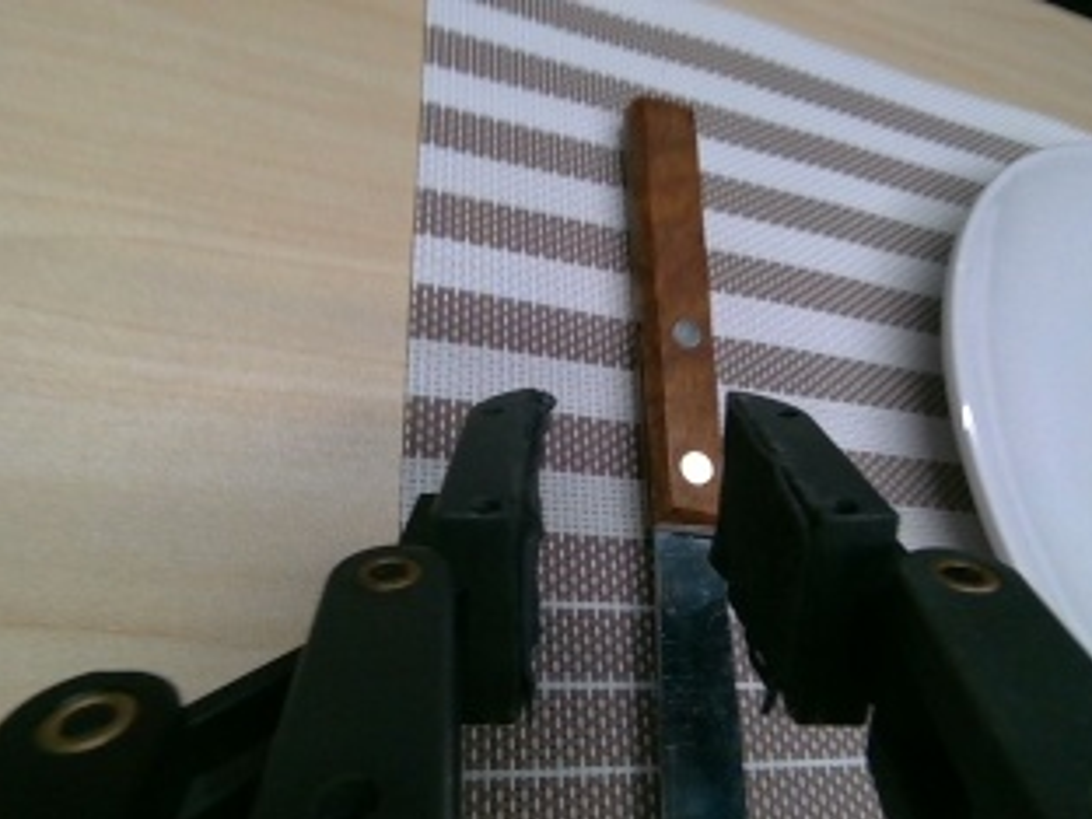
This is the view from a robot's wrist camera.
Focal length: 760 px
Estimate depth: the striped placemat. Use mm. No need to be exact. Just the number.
202
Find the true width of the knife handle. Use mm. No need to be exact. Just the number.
12
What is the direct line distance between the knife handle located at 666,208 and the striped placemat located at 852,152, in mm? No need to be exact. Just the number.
78
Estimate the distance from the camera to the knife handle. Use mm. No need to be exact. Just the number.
155
